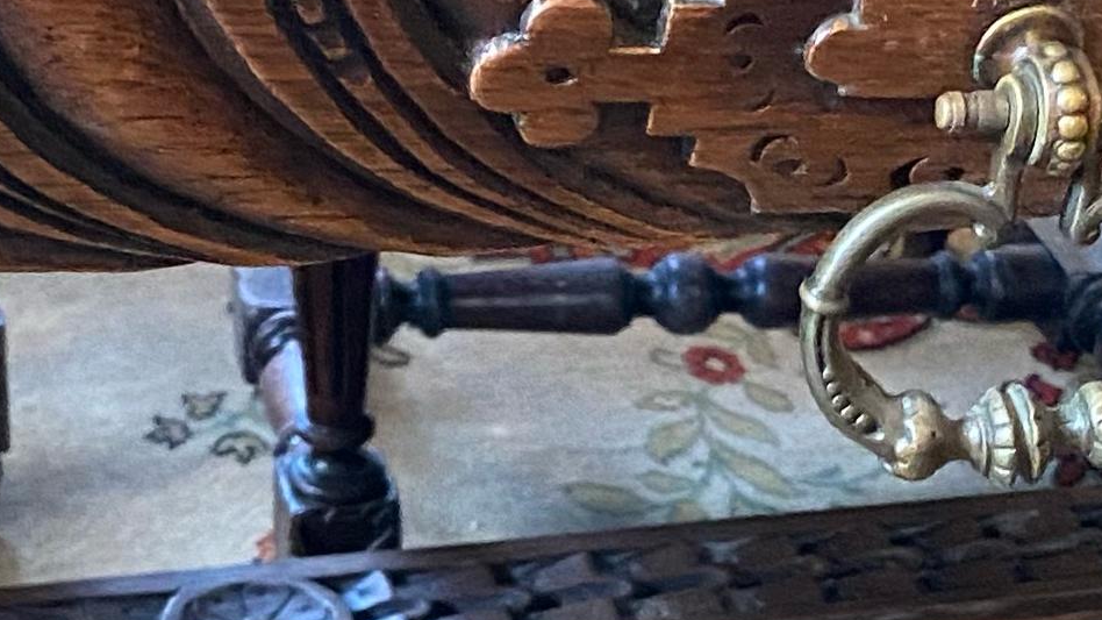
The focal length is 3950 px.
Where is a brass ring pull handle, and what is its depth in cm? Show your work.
Location: (1060, 141)
Opposite edges: (932, 476), (1095, 66)
Apparent span = √((1095 - 932)² + (476 - 66)²) = 441 px
Physical span ≈ 9.2 cm
Distance from the camera = focal length × physical span / apparent span = 3950 × 9.2 / 441 = 82.4 cm
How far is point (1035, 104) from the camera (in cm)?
80.3
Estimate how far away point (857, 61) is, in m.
0.805
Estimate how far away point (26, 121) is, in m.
0.790
